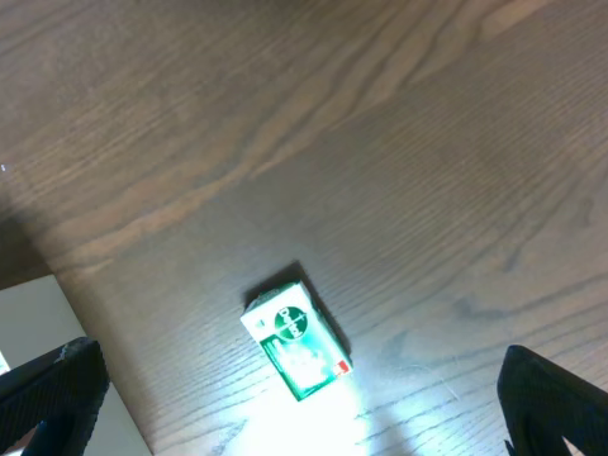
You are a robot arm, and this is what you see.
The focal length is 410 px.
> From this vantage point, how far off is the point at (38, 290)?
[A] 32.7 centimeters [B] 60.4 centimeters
A
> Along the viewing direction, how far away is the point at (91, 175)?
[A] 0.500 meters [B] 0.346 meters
B
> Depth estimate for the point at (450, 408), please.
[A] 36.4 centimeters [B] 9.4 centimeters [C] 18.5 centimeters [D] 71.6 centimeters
A
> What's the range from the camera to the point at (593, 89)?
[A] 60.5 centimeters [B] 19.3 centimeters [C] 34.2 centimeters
C
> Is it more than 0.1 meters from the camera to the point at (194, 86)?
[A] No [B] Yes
B
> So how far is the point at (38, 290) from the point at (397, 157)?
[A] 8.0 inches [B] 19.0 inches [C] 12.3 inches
C
